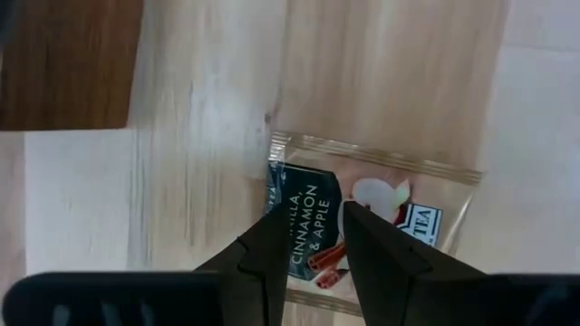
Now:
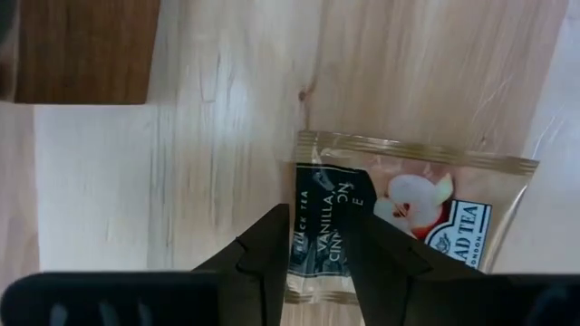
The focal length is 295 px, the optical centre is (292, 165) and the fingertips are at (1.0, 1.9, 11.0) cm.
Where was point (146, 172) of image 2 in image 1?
[126, 189]
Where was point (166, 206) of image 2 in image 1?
[145, 221]
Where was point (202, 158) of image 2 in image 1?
[177, 176]
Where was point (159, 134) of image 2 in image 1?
[138, 154]
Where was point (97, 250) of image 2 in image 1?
[80, 261]
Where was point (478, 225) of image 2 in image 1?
[430, 227]
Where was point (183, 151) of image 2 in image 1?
[160, 170]
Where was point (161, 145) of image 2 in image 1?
[140, 164]
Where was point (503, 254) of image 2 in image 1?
[459, 255]
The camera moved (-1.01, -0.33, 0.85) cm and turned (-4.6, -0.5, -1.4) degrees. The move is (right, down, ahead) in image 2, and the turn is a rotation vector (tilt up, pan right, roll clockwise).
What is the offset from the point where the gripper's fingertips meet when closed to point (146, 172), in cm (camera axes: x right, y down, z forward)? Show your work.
Same point in image 1: (126, 189)
Lens distortion: small
Corrected for the turn = (126, 189) rotated by (4.6, 0.5, 1.4) degrees = (130, 161)
Disparity in x = 130 - 146 = -16 px
Pixels from centre = 130 - 292 = -162 px
Depth = (focal length * move right - pixels from centre * move ahead) / disparity = (295 * (-1.01) - (-162) * 0.85) / (-16) = (-297.95 - (-137.7)) / (-16) = -160.25 / (-16) = 10.0 cm
Right of the camera = (x - centre x) * depth / focal length = (146 - 292) * 10.0 / 295 = -4.9 cm
Down from the camera = (y - centre y) * depth / focal length = (172 - 165) * 10.0 / 295 = 0.2 cm
From the fingertips = (right, down, depth) - fingertips = (-4.9, 0.2, 10.0) - (1.0, 1.9, 11.0) = (-5.9, -1.7, -1.0) cm
Between the fingers? no
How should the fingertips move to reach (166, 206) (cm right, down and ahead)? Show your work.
Same point in image 1: (145, 221)
Lens distortion: small
Corrected for the turn = (145, 221) rotated by (4.6, 0.5, 1.4) degrees = (149, 193)
Disparity in x = 149 - 166 = -17 px
Pixels from centre = 149 - 292 = -143 px
Depth = (focal length * move right - pixels from centre * move ahead) / disparity = (295 * (-1.01) - (-143) * 0.85) / (-17) = (-297.95 - (-121.55)) / (-17) = -176.4 / (-17) = 10.4 cm
Right of the camera = (x - centre x) * depth / focal length = (166 - 292) * 10.4 / 295 = -4.4 cm
Down from the camera = (y - centre y) * depth / focal length = (206 - 165) * 10.4 / 295 = 1.4 cm
From the fingertips = (right, down, depth) - fingertips = (-4.4, 1.4, 10.4) - (1.0, 1.9, 11.0) = (-5.4, -0.5, -0.6) cm
Between the fingers? no
